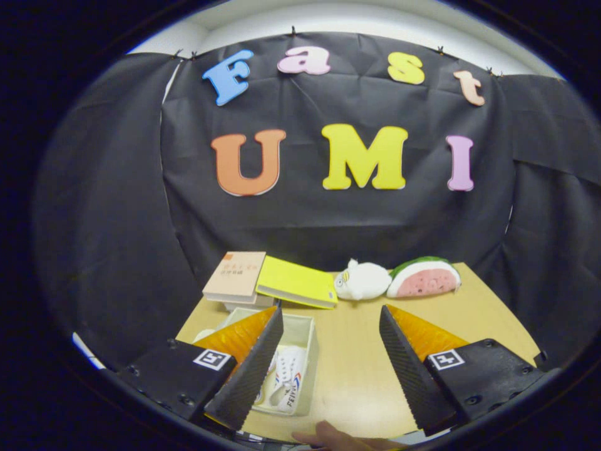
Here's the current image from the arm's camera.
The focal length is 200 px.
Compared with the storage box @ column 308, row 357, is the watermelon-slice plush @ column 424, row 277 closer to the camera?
no
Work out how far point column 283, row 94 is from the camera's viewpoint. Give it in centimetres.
approx. 66 cm
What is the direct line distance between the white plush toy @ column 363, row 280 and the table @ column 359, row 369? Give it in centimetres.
approx. 32 cm
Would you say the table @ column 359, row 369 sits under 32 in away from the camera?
yes
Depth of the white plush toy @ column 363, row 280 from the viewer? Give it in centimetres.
approx. 58 cm
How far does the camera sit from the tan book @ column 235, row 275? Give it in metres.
approx. 0.59 m
